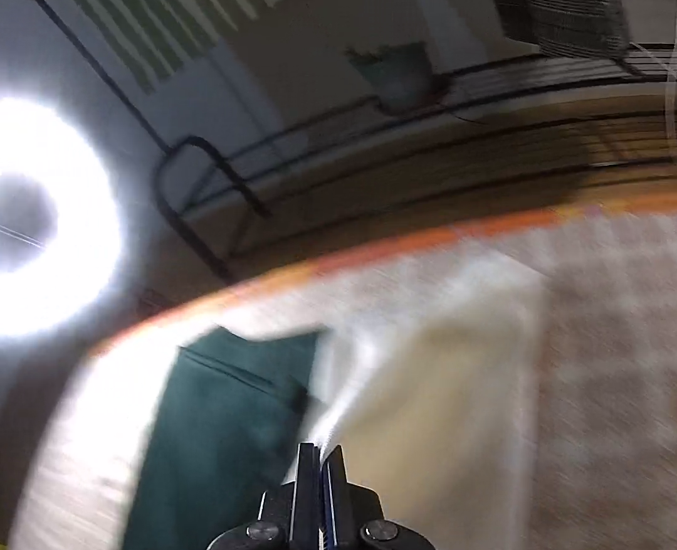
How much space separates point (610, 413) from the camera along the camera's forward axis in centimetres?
13.6

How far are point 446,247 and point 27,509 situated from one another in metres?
0.605

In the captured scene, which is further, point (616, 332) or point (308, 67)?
point (308, 67)

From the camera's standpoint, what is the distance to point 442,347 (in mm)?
207

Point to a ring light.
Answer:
(14, 224)

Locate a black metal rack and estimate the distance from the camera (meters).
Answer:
[434,130], 1.079 meters

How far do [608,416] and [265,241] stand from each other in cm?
101.9

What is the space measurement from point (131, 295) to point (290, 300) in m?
0.286

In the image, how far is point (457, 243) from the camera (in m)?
0.263

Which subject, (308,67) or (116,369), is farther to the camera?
(308,67)

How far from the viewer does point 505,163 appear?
33.20 inches

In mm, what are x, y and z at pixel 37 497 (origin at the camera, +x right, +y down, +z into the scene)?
(-400, 271, 328)

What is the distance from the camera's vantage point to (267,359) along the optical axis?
265mm

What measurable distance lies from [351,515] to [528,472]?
105 mm

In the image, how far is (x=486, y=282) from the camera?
0.225 meters

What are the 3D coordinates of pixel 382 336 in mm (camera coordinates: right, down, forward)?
(27, 37, 233)

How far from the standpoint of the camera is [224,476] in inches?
8.08

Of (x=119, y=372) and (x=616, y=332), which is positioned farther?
(x=119, y=372)

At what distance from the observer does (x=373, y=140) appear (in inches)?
47.65
